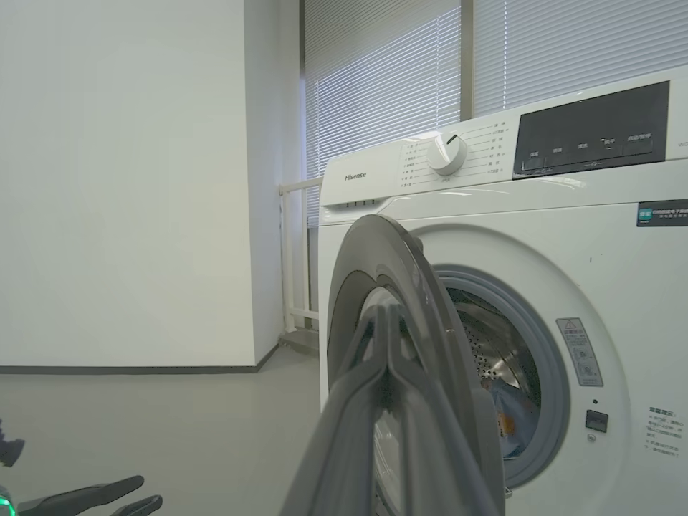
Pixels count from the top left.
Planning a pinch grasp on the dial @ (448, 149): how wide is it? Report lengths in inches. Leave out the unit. 1.9
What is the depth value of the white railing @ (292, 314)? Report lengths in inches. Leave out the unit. 77.4
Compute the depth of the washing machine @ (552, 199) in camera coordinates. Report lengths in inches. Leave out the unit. 14.1
